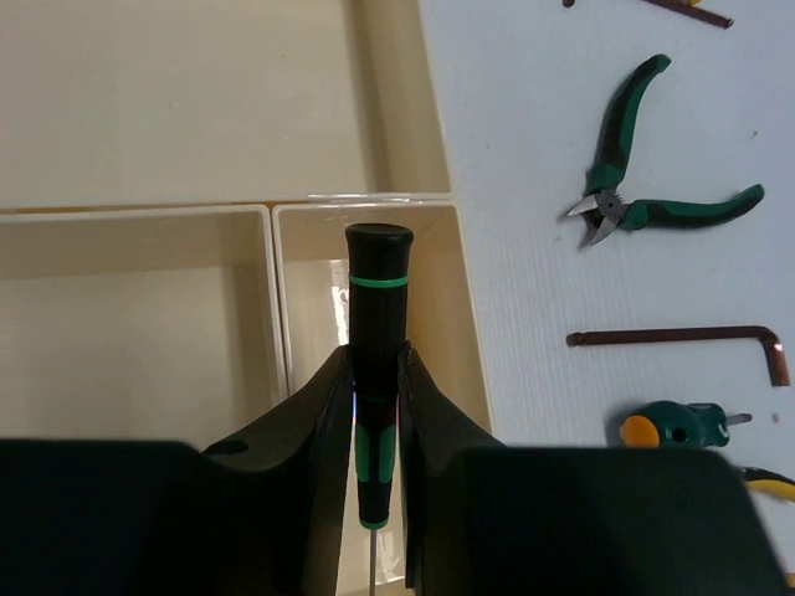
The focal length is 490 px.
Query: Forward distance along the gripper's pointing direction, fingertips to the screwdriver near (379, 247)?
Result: About 7mm, forward only.
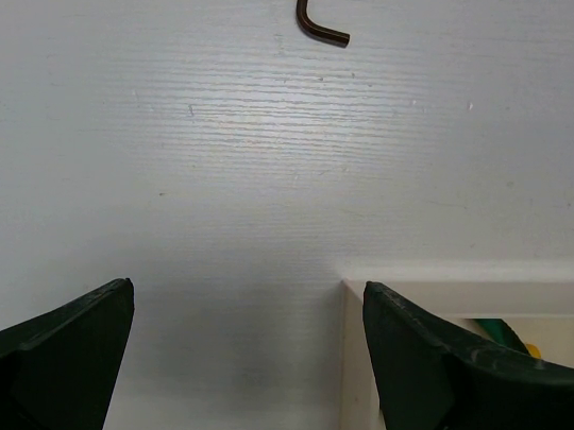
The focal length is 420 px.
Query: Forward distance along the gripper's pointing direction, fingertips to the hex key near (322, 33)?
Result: About 164mm, forward only.
